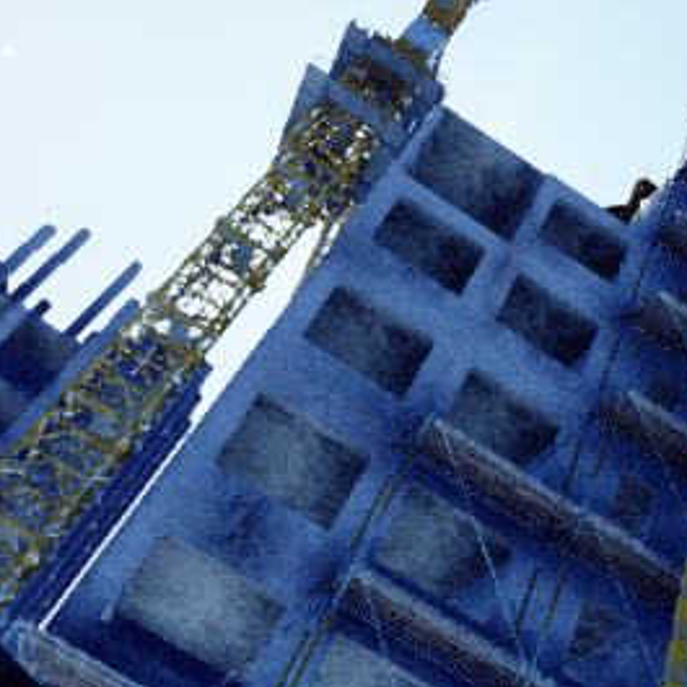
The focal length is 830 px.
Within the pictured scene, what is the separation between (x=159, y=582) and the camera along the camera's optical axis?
19952 mm

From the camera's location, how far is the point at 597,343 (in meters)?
23.2

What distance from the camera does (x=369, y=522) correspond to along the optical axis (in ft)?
58.6

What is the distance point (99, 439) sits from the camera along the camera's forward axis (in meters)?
31.4

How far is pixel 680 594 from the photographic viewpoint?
658 inches

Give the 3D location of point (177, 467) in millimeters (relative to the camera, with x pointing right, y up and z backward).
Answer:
(-3286, -2602, -17223)

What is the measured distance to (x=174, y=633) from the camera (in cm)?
2222

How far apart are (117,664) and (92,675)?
2462mm

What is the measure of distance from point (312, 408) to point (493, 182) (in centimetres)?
1236

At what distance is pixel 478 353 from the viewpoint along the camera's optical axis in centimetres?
2153

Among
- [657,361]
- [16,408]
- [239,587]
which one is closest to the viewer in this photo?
[239,587]

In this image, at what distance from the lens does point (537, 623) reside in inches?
699

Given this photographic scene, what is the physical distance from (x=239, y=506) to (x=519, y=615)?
21.3 ft

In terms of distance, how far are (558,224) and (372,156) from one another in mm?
17096

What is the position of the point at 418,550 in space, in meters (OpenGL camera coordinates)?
(2.10, -5.62, -21.80)

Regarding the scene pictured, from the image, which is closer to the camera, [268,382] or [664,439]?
[268,382]

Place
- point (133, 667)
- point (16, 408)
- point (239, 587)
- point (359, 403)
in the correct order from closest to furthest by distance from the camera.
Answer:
point (133, 667) < point (239, 587) < point (359, 403) < point (16, 408)

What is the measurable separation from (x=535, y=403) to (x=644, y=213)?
11.6 metres

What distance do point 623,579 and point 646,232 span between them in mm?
12833

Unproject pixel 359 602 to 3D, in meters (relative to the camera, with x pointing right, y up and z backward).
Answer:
(0.37, -5.25, -16.36)

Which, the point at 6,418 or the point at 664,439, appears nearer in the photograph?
the point at 664,439

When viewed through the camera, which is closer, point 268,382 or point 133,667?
point 133,667

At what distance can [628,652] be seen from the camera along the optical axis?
59.3ft
